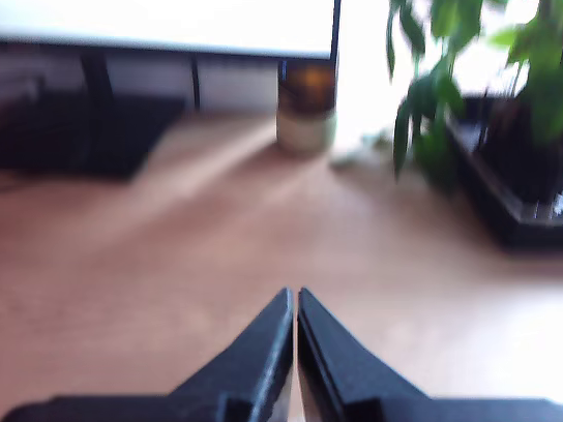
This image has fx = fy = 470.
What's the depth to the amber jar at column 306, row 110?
44.9 cm
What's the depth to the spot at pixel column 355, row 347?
9.5 cm
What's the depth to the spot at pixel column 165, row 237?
37.9 cm
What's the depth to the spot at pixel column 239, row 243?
37.3 cm
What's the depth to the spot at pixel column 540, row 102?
37.1 cm
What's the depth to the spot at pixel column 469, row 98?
49.9 cm
